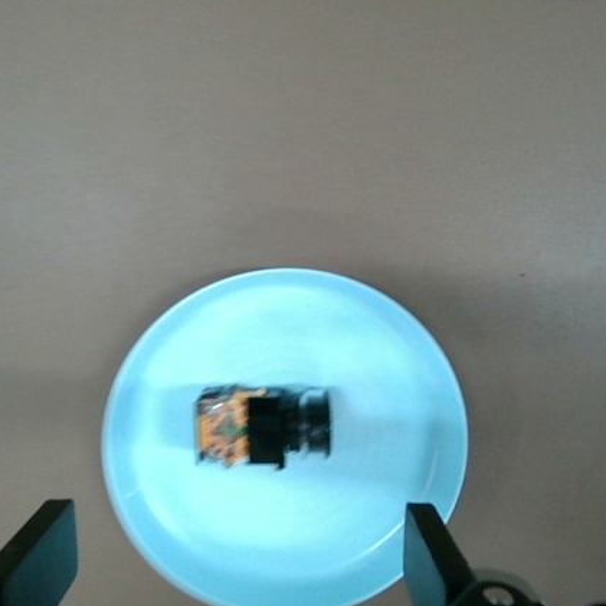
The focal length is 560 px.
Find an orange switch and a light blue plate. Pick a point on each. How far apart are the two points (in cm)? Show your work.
Orange switch: at (259, 423), depth ≈ 27.3 cm
Light blue plate: at (163, 349), depth ≈ 28.8 cm
Gap in the image plane ≈ 6.2 cm
Depth gap = 28.8 - 27.3 = 1.5 cm
Distance = √(gap in the image plane² + depth gap²) = √(6.2² + 1.5²) = 6.4 cm
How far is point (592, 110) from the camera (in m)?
0.287
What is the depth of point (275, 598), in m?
0.302
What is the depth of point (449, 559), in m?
0.120
